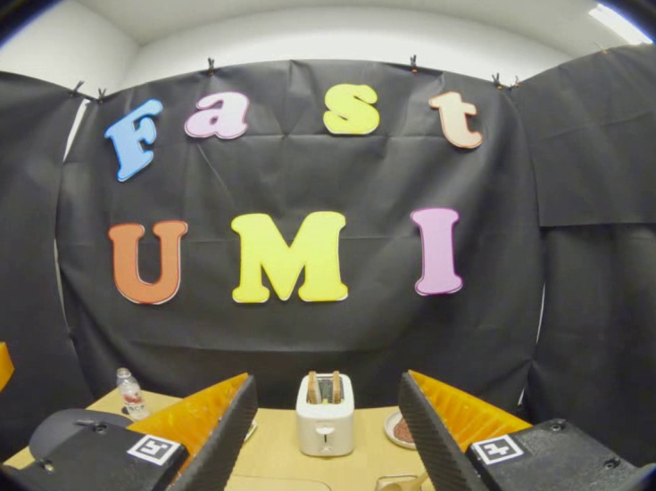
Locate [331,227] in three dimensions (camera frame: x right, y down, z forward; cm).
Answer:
(1.2, -6.5, 92.3)

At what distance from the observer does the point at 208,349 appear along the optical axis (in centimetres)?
82.4

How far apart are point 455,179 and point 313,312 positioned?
0.728 m

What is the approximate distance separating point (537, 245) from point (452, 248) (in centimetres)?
39.5

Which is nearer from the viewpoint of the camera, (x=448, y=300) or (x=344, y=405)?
(x=344, y=405)

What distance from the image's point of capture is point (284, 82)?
0.960 m

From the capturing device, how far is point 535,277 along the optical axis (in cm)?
88.4

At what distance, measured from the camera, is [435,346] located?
86.3 cm

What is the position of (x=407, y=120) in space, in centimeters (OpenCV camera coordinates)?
(30.3, -55.0, 98.3)

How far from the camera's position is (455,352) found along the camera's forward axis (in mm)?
861

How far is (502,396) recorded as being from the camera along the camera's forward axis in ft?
2.725

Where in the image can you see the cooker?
(62, 431)

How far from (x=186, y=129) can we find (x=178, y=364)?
96.1cm

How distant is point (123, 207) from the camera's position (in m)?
0.839

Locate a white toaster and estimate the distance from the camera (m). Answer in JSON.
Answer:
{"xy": [326, 412], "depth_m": 0.504}

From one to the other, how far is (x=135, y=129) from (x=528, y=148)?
5.346 ft

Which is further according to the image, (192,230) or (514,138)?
(514,138)

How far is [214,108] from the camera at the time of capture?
36.64 inches
